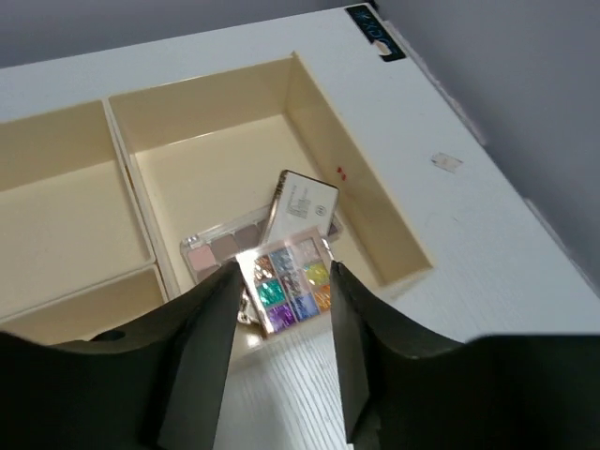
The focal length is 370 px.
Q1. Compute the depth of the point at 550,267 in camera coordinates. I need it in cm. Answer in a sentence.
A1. The point at 550,267 sits about 34.4 cm away.

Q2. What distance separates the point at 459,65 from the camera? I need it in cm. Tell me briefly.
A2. 42.6 cm or so.

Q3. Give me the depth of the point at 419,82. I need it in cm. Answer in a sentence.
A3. It's 43.6 cm away.

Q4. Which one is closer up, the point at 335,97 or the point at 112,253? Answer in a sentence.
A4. Pretty sure it's the point at 112,253.

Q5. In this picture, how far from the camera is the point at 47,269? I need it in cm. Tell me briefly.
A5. Depth: 27.7 cm.

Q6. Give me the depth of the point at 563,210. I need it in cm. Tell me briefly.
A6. About 36.4 cm.

